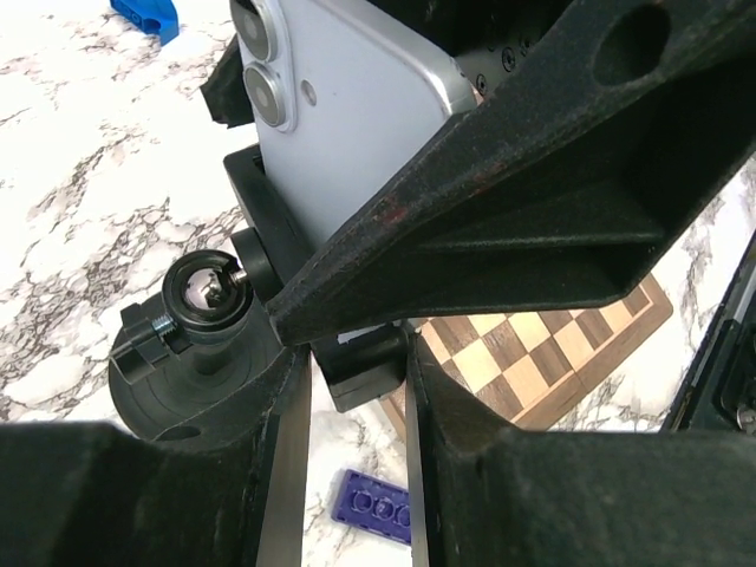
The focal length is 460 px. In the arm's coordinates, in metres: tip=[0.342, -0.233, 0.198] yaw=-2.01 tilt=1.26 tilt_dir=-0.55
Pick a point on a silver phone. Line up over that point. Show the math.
Silver phone: at (343, 118)
Spot straight below the gripper: (361, 347)
Gap right in the picture ≈ -0.024 m
Gap up in the picture ≈ 0.032 m
Picture right, in the arm's axes = (cos(yaw), sin(yaw)) = (cos(-2.01), sin(-2.01)) = (-0.425, -0.905)
Picture up, in the arm's axes = (-sin(yaw), cos(yaw)) = (0.905, -0.425)
Move = gap right × picture right + gap up × picture up = -0.024 × (-0.425, -0.905) + 0.032 × (0.905, -0.425) = (0.039, 0.008) m
Target = tip + move = (0.342, -0.233) + (0.039, 0.008) = (0.381, -0.225) m
Length of the move = √(0.039² + 0.008²) = 0.040 m
Lined up before moving (within 0.02 m)? 0.040 ≥ 0.02, so no
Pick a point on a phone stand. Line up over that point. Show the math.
Phone stand: at (189, 366)
Spot straight below the gripper: (361, 347)
Gap right in the picture ≈ -0.062 m
Gap up in the picture ≈ 0.022 m, after correcting for the viewing angle (in raw pixels, the point is below the landing spot)
Picture right, in the arm's axes = (cos(yaw), sin(yaw)) = (cos(-2.01), sin(-2.01)) = (-0.425, -0.905)
Picture up, in the arm's axes = (-sin(yaw), cos(yaw)) = (0.905, -0.425)
Move = gap right × picture right + gap up × picture up = -0.062 × (-0.425, -0.905) + 0.022 × (0.905, -0.425) = (0.046, 0.047) m
Target = tip + move = (0.342, -0.233) + (0.046, 0.047) = (0.388, -0.186) m
Length of the move = √(0.046² + 0.047²) = 0.066 m
Lined up before moving (within 0.02 m)? 0.066 ≥ 0.02, so no
